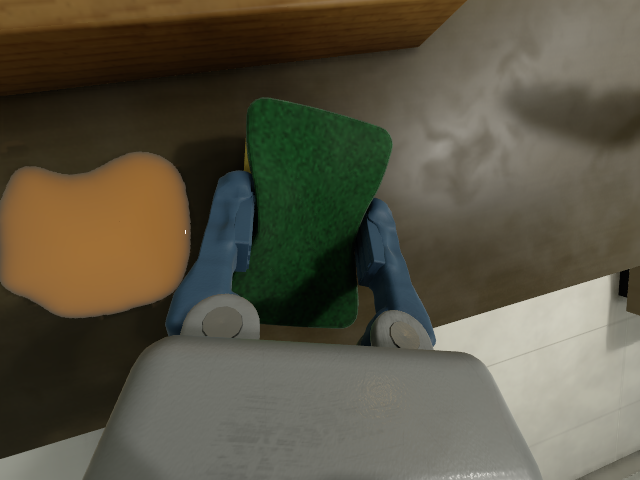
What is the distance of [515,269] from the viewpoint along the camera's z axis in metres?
0.203

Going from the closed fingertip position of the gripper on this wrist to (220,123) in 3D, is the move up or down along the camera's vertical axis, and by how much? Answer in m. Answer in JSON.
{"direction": "up", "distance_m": 0.049}

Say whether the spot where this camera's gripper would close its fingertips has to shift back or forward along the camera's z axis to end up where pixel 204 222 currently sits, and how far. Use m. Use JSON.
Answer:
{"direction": "forward", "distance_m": 0.028}

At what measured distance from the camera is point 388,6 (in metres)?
0.112

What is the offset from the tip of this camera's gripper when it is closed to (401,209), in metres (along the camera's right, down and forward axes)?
(0.062, -0.005, 0.052)

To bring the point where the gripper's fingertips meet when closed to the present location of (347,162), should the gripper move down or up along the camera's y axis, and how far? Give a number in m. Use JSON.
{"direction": "up", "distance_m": 0.017}

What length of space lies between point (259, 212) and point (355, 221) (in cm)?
4.1

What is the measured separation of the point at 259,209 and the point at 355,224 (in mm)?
42

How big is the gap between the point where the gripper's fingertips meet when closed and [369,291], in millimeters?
88

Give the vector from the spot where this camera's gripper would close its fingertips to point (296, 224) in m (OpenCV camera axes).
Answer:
(-0.004, 0.009, -0.011)

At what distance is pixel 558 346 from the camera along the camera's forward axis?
1316 millimetres

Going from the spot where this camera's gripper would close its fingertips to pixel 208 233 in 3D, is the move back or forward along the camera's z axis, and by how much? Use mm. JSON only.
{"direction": "back", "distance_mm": 38}

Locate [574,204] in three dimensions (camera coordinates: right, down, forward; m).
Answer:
(0.204, -0.028, 0.205)

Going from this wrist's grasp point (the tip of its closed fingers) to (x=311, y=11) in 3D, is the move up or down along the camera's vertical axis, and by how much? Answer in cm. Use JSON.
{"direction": "up", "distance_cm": 7.8}

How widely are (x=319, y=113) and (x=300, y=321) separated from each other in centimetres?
9.2

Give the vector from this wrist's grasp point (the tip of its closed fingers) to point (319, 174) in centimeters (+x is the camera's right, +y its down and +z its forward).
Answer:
(0.6, -1.2, -1.3)

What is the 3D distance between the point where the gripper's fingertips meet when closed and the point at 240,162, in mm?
56

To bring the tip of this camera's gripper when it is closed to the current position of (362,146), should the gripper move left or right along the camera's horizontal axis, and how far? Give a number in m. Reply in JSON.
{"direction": "right", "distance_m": 0.024}

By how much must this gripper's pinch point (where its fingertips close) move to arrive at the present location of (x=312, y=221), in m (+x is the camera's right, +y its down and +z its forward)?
(0.003, 0.008, -0.010)

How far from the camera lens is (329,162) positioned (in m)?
0.109
